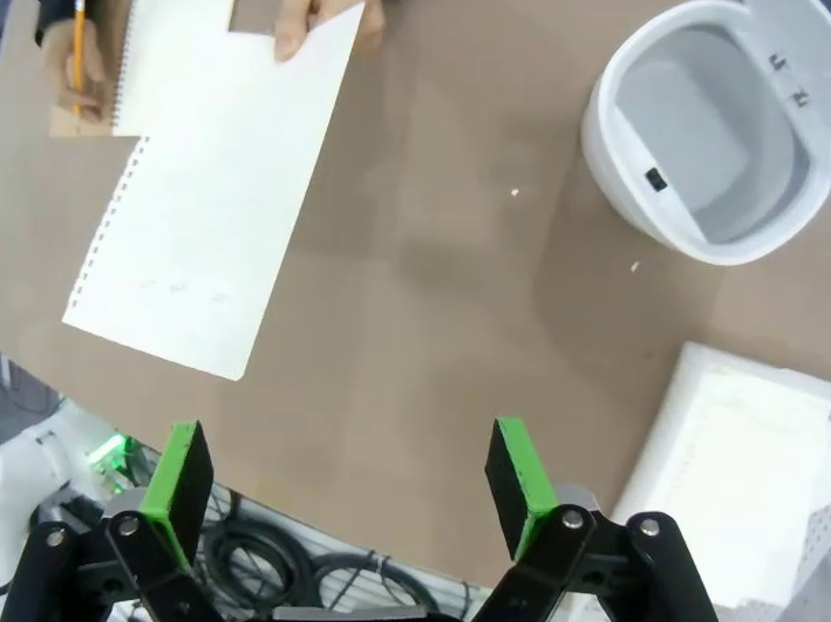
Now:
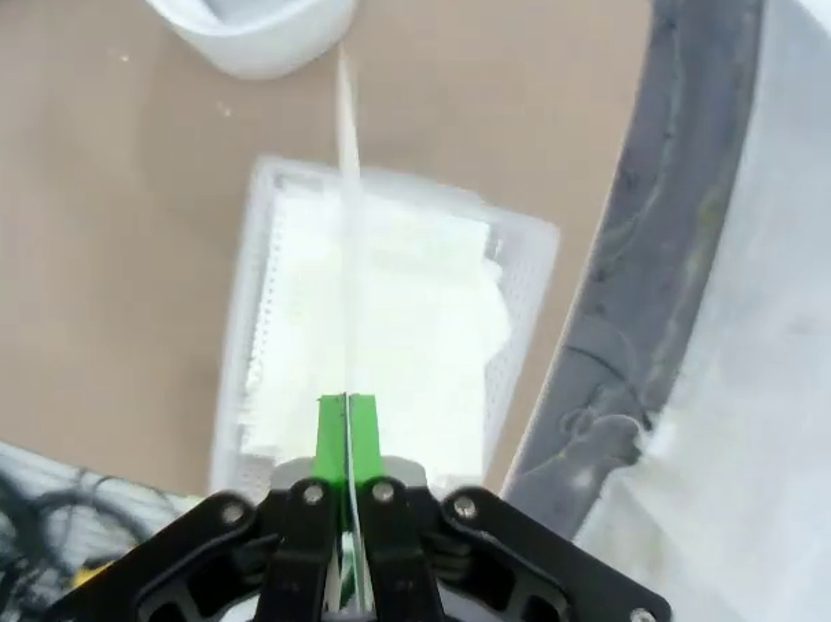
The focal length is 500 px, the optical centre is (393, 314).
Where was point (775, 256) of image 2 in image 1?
out of view
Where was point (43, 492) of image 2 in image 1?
[327, 552]
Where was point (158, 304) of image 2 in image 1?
[541, 442]
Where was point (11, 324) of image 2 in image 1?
[366, 440]
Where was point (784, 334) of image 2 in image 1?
out of view
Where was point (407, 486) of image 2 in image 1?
on the gripper
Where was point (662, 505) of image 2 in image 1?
out of view
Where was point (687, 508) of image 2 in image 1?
out of view
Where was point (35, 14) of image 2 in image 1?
[392, 121]
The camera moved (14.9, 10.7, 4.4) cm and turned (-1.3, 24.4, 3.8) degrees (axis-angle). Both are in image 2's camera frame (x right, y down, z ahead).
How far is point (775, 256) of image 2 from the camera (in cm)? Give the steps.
Match in image 1: out of view, so can't triangulate
Depth ~ 117.2 cm
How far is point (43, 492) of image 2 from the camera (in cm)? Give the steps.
Match in image 1: (327, 552)
Lens distortion: too large to triangulate
Depth ~ 56.3 cm
